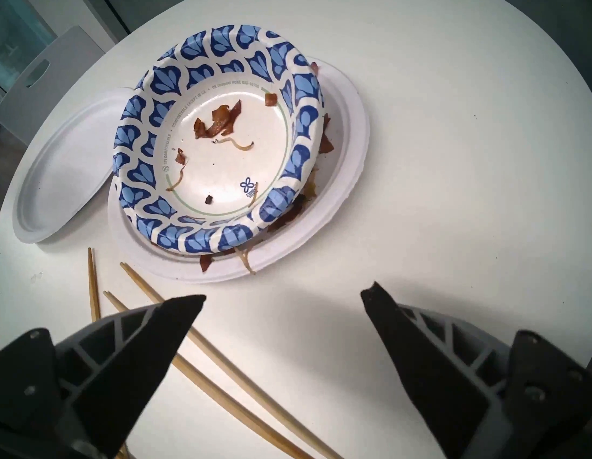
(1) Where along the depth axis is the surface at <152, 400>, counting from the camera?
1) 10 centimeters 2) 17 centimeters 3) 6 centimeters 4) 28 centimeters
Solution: 2
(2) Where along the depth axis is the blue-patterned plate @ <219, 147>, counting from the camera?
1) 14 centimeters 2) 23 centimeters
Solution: 2
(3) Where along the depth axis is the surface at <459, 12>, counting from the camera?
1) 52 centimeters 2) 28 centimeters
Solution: 2
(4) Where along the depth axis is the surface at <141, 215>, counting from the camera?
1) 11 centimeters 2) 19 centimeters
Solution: 2
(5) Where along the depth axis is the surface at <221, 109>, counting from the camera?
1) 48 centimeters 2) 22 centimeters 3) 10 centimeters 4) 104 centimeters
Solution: 2
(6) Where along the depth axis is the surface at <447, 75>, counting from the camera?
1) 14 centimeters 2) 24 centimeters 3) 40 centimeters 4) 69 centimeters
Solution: 2
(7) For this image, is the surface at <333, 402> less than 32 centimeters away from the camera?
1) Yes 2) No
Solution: 1
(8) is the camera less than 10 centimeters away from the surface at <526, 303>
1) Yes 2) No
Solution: 2
